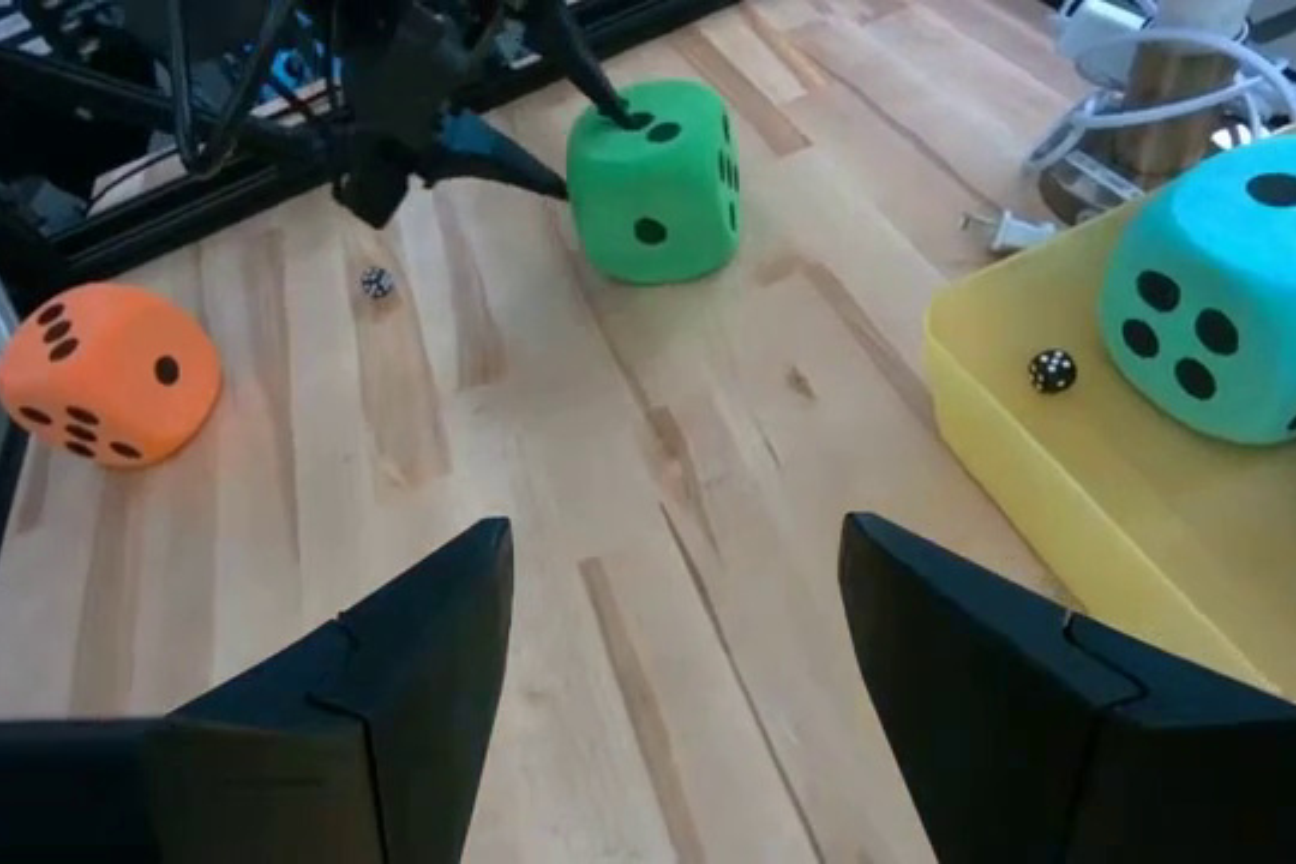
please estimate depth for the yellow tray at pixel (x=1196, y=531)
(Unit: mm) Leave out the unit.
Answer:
286
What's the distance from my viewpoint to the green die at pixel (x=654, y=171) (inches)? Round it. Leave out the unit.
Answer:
15
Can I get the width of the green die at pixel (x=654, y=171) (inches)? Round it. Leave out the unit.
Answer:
3
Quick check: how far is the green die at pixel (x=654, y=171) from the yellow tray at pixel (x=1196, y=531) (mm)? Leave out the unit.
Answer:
271
